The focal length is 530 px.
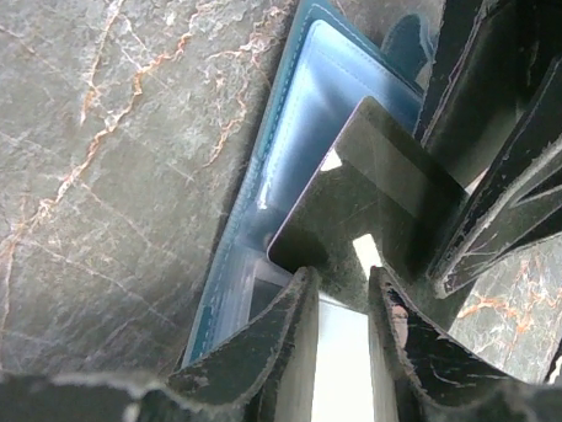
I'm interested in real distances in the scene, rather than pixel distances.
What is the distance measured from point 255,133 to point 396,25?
0.082 m

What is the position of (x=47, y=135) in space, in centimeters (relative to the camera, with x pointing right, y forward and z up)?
(-5.0, 12.3, 1.6)

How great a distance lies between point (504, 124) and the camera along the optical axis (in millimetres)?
176

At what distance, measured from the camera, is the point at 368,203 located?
0.155 metres

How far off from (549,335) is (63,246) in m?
0.259

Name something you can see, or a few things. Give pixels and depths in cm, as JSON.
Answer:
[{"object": "whitish card", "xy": [341, 407], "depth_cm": 17.5}]

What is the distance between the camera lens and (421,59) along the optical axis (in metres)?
0.202

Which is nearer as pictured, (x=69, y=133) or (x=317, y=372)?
(x=69, y=133)

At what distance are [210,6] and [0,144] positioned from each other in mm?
66

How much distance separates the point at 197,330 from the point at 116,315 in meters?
0.022

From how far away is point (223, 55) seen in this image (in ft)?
0.498

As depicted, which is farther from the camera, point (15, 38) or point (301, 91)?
point (301, 91)

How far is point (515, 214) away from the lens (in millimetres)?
154

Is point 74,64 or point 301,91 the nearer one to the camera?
point 74,64

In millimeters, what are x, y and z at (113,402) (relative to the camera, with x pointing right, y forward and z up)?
(-10, 35, -12)

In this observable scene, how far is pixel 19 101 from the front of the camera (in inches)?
4.71

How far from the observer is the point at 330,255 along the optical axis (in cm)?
15.3

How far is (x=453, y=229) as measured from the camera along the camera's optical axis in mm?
156
